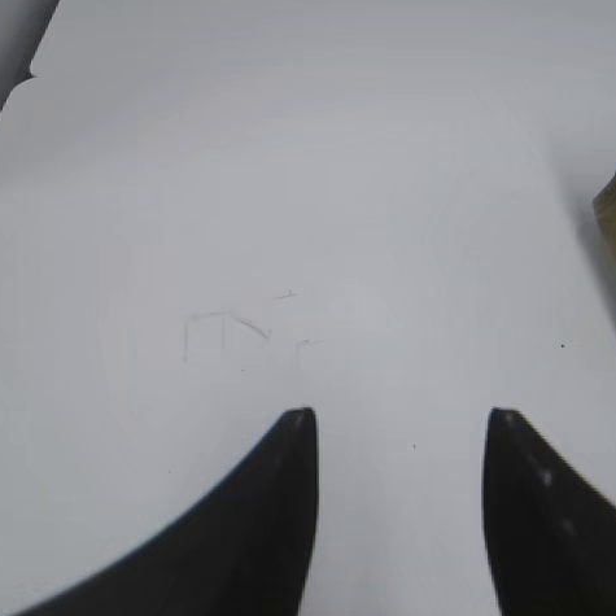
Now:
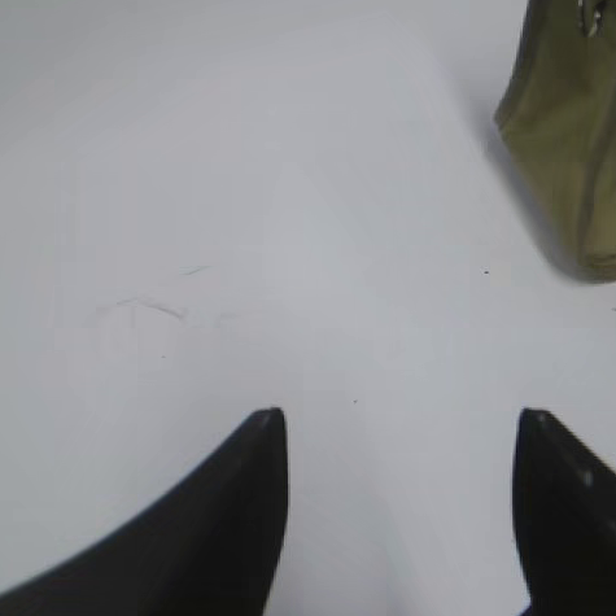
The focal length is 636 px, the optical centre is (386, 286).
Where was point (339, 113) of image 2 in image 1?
[443, 177]
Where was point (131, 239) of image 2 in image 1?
[237, 259]
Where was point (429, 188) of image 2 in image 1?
[519, 258]
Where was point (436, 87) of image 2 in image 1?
[539, 167]
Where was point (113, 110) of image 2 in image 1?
[242, 145]
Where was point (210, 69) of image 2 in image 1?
[333, 121]
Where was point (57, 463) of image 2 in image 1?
[137, 449]
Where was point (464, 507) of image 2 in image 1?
hidden
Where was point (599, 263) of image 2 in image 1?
out of view
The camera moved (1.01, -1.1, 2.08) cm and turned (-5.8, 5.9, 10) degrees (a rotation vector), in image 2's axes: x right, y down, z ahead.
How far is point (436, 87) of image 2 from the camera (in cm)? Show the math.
In image 1: (539, 167)
Lens distortion: small
With the camera's turn undone = (539, 167) rotated by (5.8, -5.9, -10) degrees = (446, 82)
Shift in x = 446 - 436 = 10 px
Pixels from centre = 446 - 386 = 60 px
Depth = (focal length × move right - pixels from centre × move ahead) / shift = (636 × 1.01 - 60 × 2.08) / 10 = (642.36 - 124.8) / 10 = 517.56 / 10 = 51.8 cm
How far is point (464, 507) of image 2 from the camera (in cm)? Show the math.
In image 1: hidden, so can't triangulate
Estimated depth ≈ 33.2 cm
